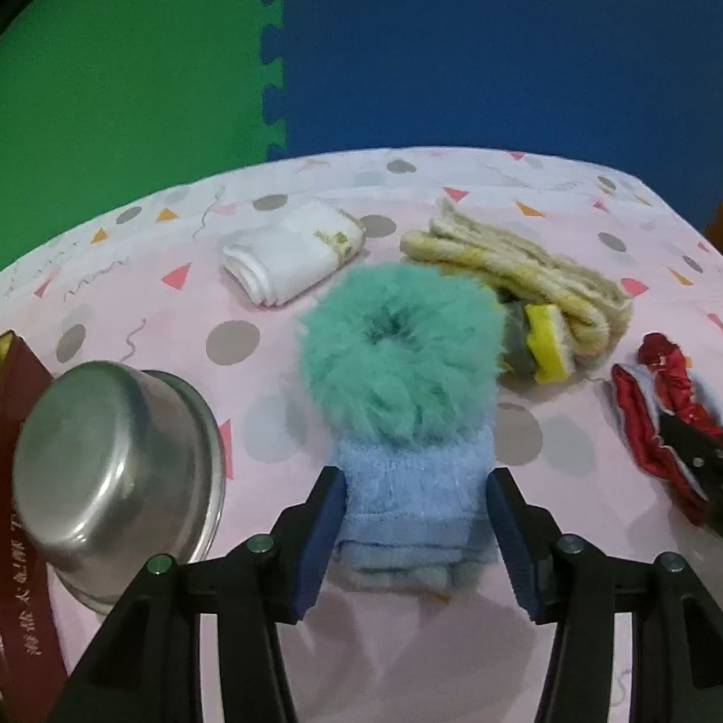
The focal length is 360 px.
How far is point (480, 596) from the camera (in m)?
0.117
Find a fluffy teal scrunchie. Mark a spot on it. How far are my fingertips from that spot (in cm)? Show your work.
Where the fingertips would meet: pixel (413, 470), depth ≈ 13.1 cm
Fluffy teal scrunchie: pixel (401, 344), depth ≈ 12.7 cm
Ahead = object depth - fingertip depth = 12.7 - 13.1 = -0.4 cm
Right of the fingertips ≈ -0.4 cm
Down from the fingertips ≈ -4.7 cm
Distance = √(ahead² + right² + down²) = √((-0.4)² + (-0.4)² + (-4.7)²) = 4.7 cm
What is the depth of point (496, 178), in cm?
33.6
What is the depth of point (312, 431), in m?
0.152
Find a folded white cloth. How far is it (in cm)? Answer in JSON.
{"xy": [293, 257], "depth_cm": 19.0}
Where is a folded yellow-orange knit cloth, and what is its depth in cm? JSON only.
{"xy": [514, 268], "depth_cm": 15.2}
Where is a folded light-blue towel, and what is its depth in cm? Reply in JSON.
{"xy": [415, 501], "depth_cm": 11.0}
